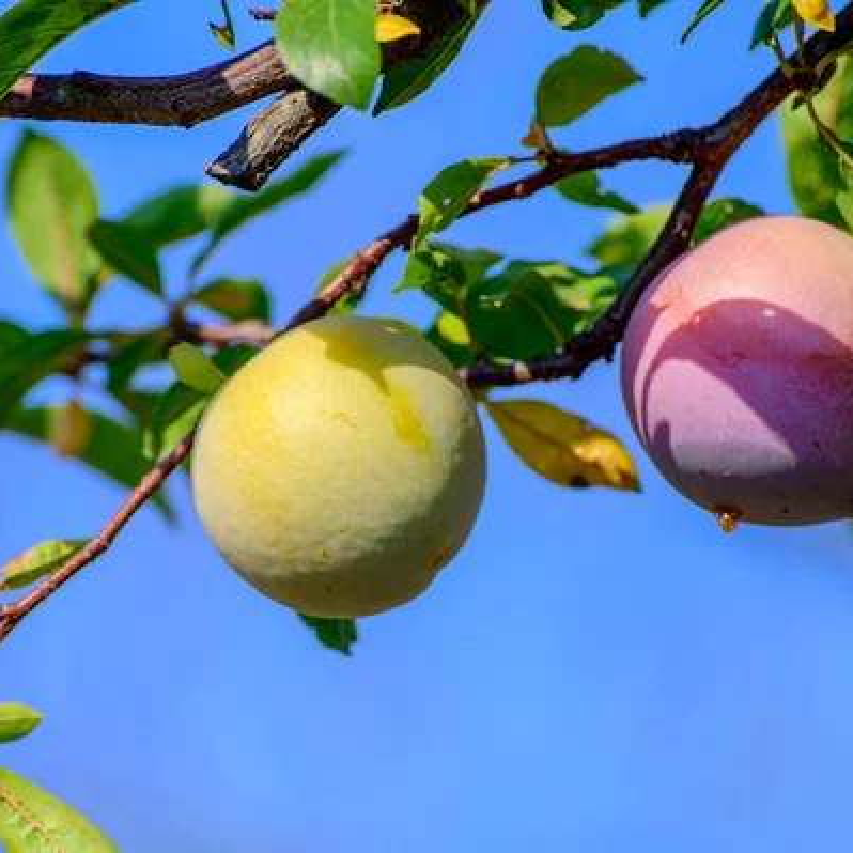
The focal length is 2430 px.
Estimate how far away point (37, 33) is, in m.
0.311
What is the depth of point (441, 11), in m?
0.319
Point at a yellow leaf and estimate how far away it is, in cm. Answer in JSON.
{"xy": [563, 445], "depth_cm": 36.3}
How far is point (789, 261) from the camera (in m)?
0.320
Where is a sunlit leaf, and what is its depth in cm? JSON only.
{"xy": [54, 219], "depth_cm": 49.8}
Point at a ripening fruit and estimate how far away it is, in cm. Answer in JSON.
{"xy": [777, 375], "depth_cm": 31.4}
